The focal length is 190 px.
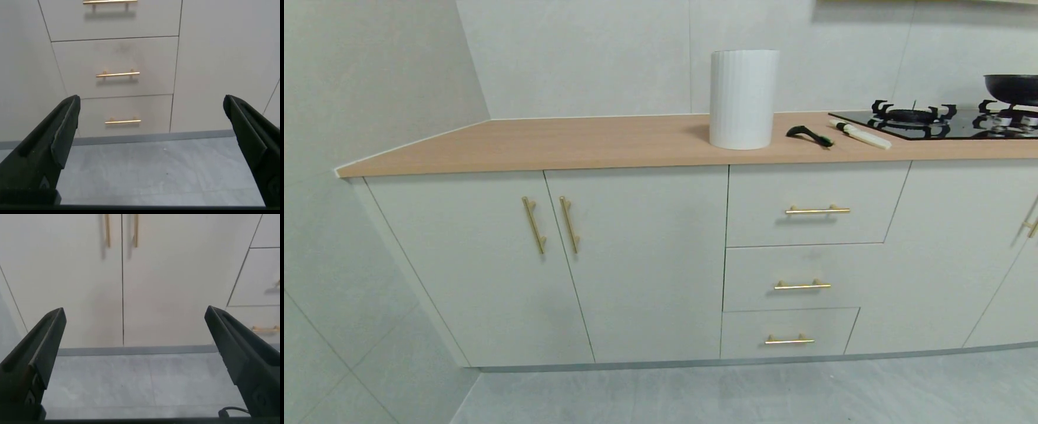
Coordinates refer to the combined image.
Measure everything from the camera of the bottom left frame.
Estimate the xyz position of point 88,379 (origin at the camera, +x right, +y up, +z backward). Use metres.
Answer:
(-0.236, -0.275, -0.839)

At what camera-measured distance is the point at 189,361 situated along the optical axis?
3.134 feet

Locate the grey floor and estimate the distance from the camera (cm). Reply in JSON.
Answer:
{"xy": [134, 380], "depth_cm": 85.3}

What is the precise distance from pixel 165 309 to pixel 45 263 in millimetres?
464

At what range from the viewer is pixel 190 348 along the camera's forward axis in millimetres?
979

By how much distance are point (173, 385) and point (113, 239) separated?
639 millimetres

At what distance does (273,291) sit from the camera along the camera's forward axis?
2.519 ft

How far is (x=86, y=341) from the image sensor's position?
0.822 metres

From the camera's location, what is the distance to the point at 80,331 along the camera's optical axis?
30.81 inches

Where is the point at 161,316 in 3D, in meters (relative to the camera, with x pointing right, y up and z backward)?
(0.083, 0.010, -0.783)

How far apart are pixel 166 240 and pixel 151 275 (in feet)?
0.399

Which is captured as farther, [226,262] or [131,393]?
[131,393]

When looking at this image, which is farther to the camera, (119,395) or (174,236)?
(119,395)

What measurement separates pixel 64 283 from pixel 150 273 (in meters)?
0.299

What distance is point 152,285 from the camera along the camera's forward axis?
0.689m

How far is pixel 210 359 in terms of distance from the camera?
97.7 centimetres

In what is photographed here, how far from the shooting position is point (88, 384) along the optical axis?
82.0 centimetres

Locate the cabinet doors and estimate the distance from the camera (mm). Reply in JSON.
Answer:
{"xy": [123, 278], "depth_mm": 660}

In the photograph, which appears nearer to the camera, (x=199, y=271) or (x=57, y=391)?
(x=199, y=271)
